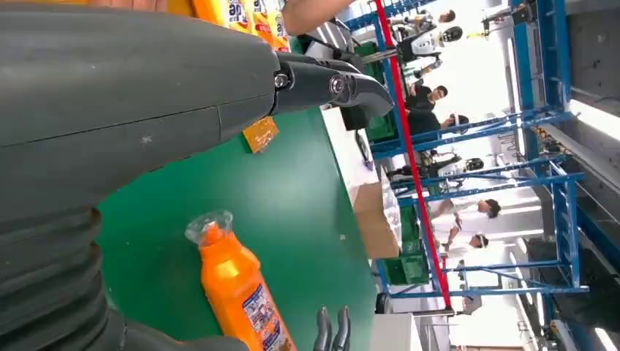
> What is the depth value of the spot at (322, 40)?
approx. 92.9 cm
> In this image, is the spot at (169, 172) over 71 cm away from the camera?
no
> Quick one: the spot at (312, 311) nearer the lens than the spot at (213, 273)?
no
